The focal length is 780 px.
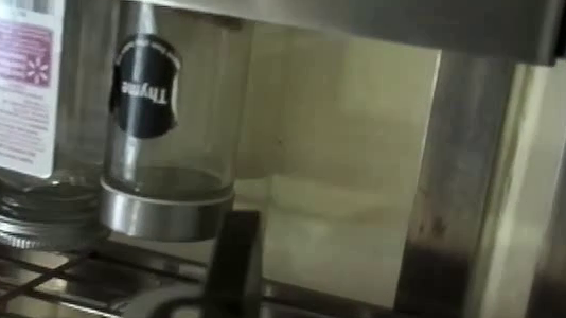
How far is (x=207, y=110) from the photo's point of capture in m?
0.244

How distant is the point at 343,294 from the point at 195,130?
0.089m

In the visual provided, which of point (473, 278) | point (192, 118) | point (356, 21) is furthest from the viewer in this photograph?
point (473, 278)

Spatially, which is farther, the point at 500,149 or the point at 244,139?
the point at 244,139

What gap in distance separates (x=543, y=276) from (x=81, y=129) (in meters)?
0.161

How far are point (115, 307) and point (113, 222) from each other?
0.141 feet

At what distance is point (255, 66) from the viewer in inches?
11.06

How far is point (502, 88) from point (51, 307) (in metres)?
0.170

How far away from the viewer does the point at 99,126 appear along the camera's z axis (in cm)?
25.5

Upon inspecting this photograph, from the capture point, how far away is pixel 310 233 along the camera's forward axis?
28.7cm

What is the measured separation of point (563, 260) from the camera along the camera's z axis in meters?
0.258

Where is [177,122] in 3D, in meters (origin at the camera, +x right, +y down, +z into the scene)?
(-0.032, -0.011, 0.239)

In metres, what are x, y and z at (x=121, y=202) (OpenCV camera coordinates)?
(-0.050, 0.014, 0.247)

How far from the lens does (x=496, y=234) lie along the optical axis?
10.47 inches

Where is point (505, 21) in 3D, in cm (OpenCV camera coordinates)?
(5.0, -3.1, 17.2)

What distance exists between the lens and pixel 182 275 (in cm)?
30.2

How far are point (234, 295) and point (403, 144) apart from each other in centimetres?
15.5

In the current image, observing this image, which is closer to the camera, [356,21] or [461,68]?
[356,21]

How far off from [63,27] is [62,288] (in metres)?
0.098

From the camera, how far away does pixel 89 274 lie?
300 mm

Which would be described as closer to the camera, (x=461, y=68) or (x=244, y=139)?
(x=461, y=68)

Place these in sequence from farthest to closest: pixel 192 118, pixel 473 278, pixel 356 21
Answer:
pixel 473 278 > pixel 192 118 > pixel 356 21

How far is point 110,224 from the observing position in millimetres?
249
